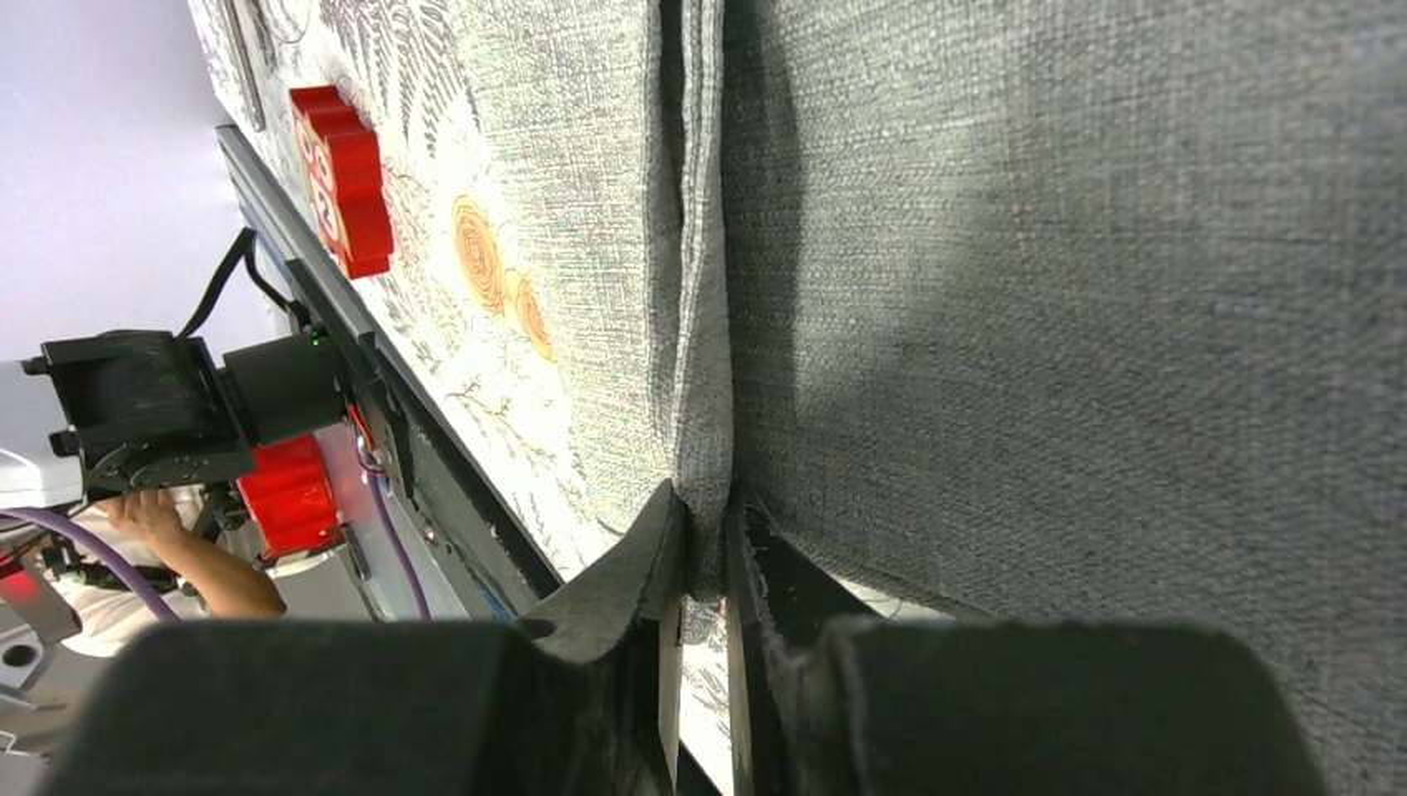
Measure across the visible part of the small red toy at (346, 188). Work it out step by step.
Actual size ≈ 7.8 cm
Edge pixels: (326, 87), (364, 276)
Size in the image = √((364 − 326)² + (276 − 87)²) = 193 px
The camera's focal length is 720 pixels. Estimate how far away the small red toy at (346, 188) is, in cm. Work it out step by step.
Depth = focal length × actual size ÷ size in the image = 720 × 7.8 ÷ 193 = 29.1 cm
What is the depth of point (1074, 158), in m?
0.081
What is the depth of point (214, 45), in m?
0.484
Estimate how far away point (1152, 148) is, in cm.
7.4
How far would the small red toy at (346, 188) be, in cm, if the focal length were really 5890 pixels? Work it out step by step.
Depth = focal length × actual size ÷ size in the image = 5890 × 7.8 ÷ 193 = 238.0 cm
